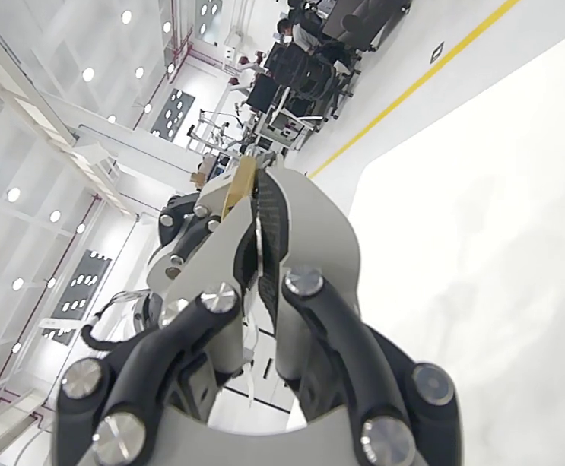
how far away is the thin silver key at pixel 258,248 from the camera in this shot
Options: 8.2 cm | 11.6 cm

11.6 cm

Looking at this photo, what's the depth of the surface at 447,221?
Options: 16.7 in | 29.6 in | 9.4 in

16.7 in

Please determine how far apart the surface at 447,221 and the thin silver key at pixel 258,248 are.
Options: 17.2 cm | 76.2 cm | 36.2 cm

36.2 cm

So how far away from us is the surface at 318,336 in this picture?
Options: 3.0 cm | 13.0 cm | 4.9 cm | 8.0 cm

8.0 cm

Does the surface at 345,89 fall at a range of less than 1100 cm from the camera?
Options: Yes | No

Yes

